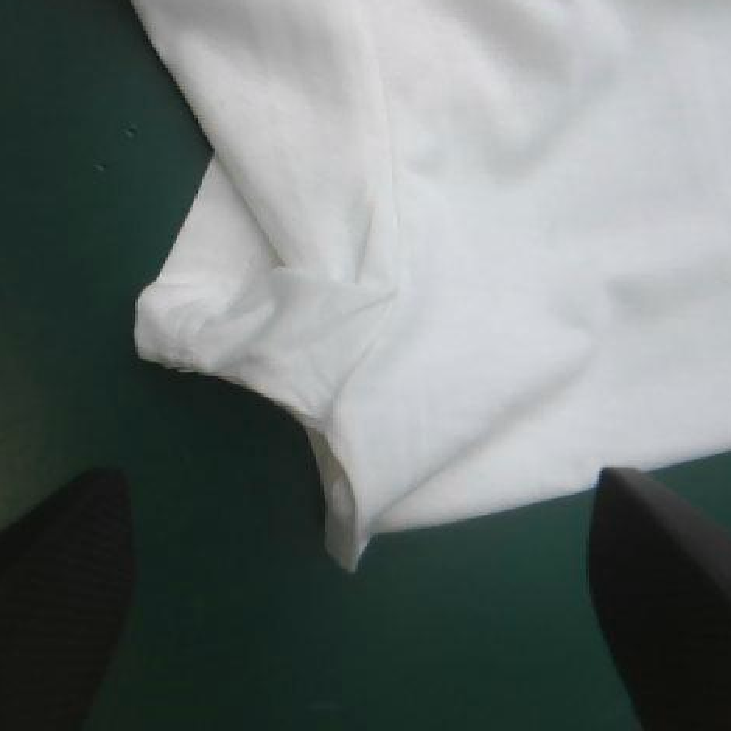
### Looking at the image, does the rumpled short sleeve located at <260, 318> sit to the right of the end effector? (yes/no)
no

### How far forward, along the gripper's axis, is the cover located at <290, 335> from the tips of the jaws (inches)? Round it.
3 in

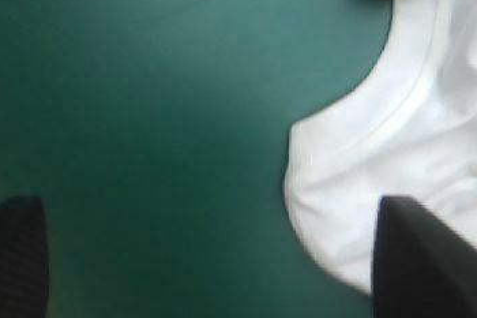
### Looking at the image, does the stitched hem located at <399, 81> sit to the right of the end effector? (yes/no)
yes

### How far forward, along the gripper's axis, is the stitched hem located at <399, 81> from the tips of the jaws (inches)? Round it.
7 in

